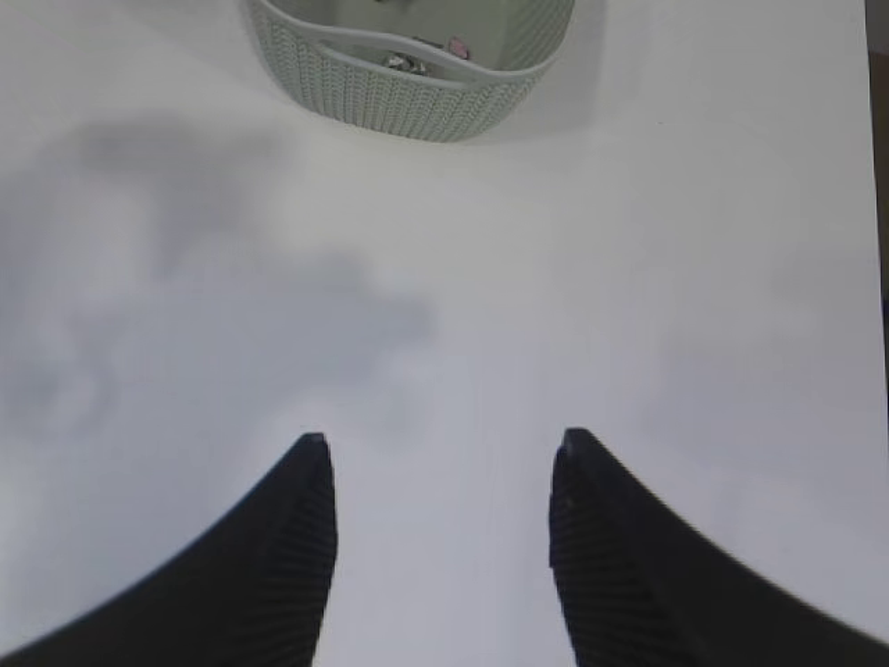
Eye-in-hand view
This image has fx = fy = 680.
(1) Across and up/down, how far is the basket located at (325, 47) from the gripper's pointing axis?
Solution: Left 4.5 centimetres / up 5.3 centimetres
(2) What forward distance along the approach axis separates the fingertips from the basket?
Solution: ~21.6 centimetres
